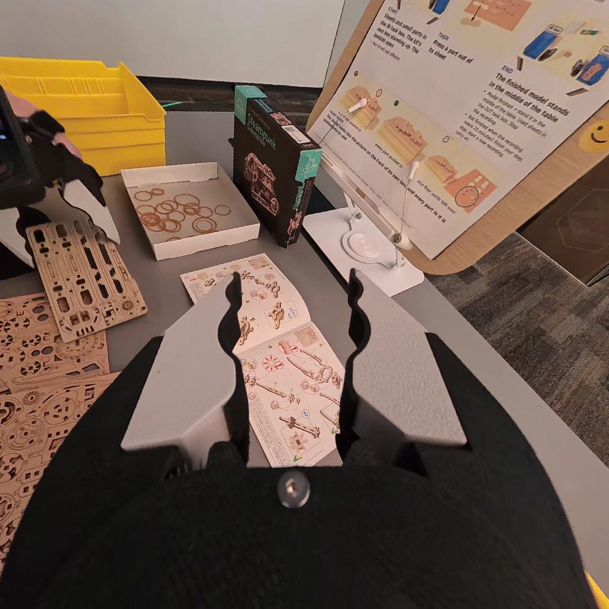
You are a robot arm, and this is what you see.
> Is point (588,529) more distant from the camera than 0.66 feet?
Yes.
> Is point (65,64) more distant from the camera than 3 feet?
No.
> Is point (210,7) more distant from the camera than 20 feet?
No.
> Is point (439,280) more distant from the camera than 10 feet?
No.
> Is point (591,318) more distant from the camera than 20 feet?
No.
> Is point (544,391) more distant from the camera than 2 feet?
Yes.
